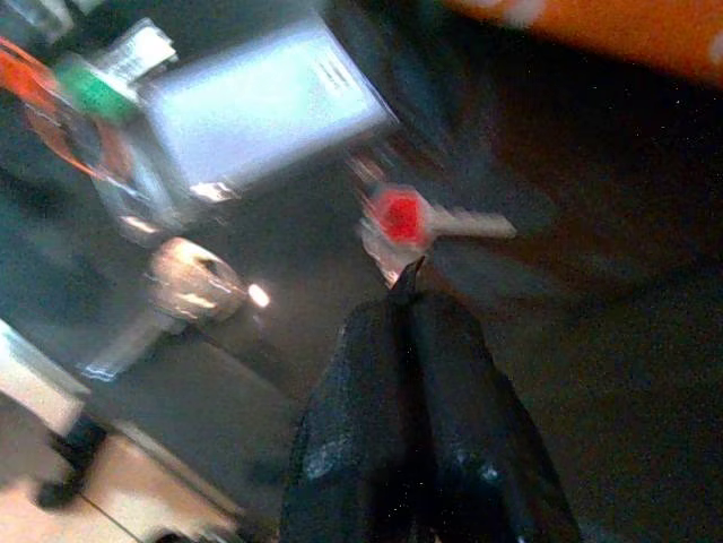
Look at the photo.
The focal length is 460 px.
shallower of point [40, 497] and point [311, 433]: Point [311, 433]
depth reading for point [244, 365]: 15.0cm
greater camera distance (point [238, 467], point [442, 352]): Point [238, 467]
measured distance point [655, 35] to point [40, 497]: 108.3cm
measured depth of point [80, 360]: 15.0cm
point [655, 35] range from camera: 15.9cm
